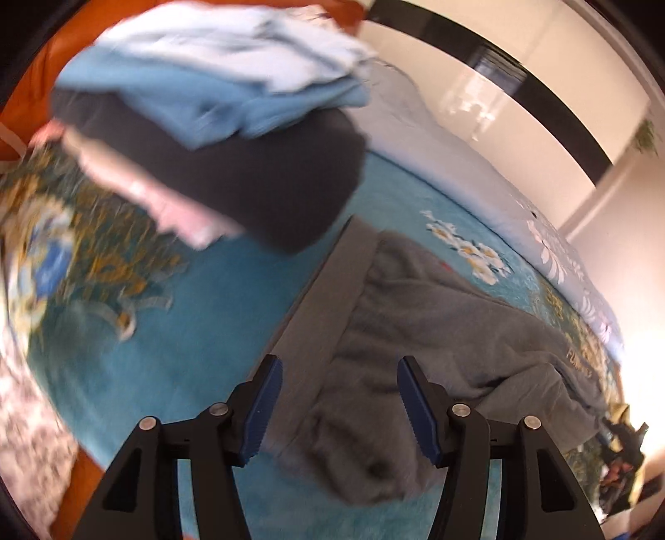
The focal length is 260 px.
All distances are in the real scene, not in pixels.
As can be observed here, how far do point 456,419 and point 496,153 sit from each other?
1.952 m

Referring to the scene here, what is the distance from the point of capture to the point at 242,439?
0.205ft

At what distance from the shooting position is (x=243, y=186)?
0.143m

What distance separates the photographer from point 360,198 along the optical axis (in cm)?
37.2

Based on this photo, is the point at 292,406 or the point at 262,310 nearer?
the point at 292,406

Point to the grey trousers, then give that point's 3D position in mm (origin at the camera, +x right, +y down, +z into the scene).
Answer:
(437, 324), at (98, 35, 232)

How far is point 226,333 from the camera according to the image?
0.176m

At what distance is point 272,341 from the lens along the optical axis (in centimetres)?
18.2

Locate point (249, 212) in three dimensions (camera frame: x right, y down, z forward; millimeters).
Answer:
(-55, -49, 150)

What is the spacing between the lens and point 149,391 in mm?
127

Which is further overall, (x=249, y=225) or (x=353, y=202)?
(x=353, y=202)

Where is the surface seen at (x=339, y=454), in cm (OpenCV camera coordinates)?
(0.2, 11.1, 14.3)

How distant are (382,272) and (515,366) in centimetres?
19.0

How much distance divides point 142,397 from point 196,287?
10.0 cm

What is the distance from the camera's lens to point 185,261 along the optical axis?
0.195m

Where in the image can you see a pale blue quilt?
[478, 166]

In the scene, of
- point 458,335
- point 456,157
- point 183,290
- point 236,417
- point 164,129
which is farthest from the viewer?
point 456,157

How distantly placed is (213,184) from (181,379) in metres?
0.133

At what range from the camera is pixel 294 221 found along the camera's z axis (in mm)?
155
